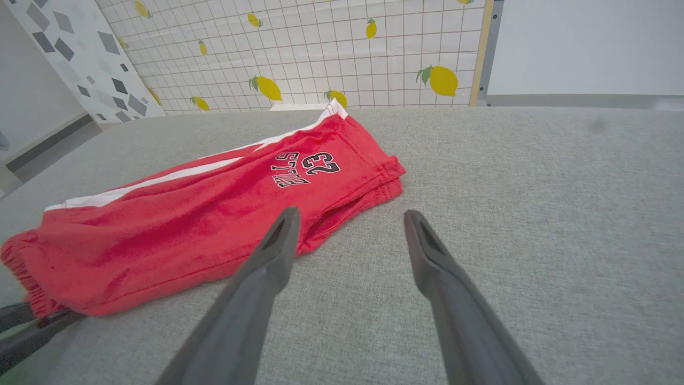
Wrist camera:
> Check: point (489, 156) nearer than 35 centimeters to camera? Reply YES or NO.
YES.
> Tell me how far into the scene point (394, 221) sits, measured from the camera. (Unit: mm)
It's about 205 millimeters away.
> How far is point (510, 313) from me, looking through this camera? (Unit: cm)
Close to 14.7 centimeters.
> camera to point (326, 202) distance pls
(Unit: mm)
About 210 millimeters.
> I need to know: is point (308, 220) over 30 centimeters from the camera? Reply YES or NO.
NO.
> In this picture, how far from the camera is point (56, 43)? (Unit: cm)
Estimated at 102.5 centimeters.
